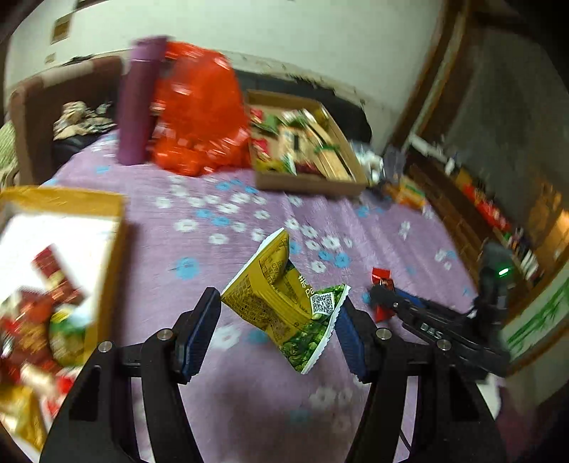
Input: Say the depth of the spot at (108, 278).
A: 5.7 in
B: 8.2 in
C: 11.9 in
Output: A: 5.7 in
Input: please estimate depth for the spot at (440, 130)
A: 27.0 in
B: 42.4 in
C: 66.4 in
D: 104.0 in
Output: B: 42.4 in
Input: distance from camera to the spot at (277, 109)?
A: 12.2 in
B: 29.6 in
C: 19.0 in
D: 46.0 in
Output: C: 19.0 in
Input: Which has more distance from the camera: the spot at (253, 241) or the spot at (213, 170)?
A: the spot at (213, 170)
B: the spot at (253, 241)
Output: A: the spot at (213, 170)
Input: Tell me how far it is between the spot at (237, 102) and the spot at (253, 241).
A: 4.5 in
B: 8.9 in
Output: B: 8.9 in
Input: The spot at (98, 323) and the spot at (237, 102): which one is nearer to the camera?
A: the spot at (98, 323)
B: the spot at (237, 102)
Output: A: the spot at (98, 323)
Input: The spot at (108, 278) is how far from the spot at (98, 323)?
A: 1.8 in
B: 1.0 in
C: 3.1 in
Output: A: 1.8 in
